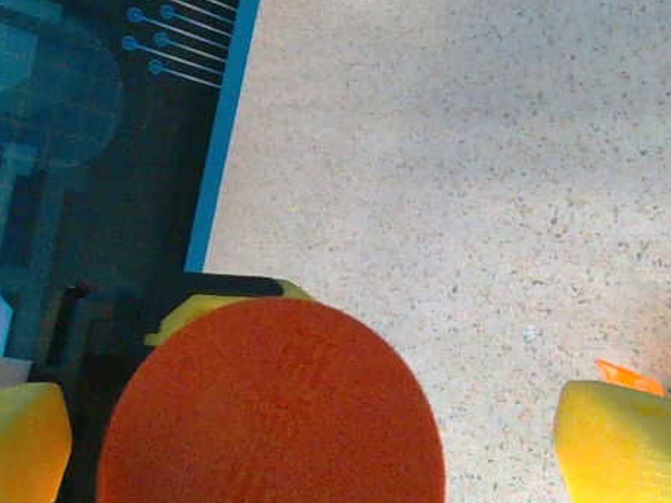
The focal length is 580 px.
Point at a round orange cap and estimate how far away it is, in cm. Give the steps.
Pixel: (270, 435)
Edge pixels: (109, 421), (435, 421)
Apparent span = 435 - 109 = 326 px
Physical span ~ 4.6 cm
Depth = focal length * physical span / apparent span = 580 * 4.6 / 326 = 8.2 cm
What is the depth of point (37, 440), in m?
0.084
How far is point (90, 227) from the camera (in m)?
0.720
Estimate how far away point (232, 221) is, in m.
0.688
